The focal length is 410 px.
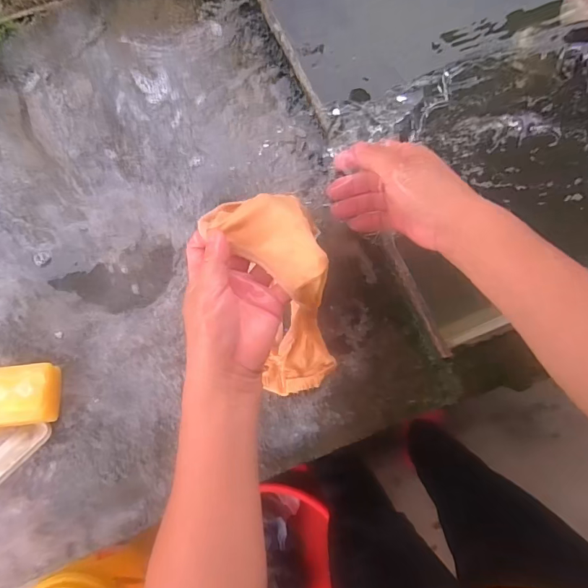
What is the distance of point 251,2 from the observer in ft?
1.572

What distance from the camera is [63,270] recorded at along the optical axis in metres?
0.478

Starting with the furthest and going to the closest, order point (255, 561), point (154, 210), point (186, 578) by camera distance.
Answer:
point (154, 210) → point (255, 561) → point (186, 578)

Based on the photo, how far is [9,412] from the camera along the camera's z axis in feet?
1.396

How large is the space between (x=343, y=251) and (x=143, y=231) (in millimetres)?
233

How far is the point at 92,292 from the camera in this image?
47.8cm

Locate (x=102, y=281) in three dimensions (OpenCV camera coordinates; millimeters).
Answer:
(-226, -15, 474)

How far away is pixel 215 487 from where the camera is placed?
283 mm

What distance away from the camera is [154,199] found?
47.4 cm

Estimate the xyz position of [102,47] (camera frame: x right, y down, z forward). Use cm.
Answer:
(-24.2, -31.2, 50.3)

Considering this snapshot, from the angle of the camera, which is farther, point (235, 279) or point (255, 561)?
point (235, 279)

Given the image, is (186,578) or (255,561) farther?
(255,561)

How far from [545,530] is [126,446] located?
55.4 centimetres

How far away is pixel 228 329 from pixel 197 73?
352mm

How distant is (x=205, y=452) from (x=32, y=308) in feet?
1.060

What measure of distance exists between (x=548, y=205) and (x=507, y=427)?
915 millimetres

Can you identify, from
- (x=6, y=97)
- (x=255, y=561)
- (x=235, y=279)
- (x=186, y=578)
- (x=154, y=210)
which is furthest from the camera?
(x=6, y=97)

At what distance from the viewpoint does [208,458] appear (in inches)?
11.37

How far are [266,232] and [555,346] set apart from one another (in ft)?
0.714

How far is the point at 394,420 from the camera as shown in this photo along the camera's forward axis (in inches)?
17.28

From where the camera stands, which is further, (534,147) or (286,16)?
(286,16)

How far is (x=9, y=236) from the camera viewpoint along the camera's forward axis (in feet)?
1.619

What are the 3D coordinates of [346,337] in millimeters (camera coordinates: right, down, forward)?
(55, 46, 441)
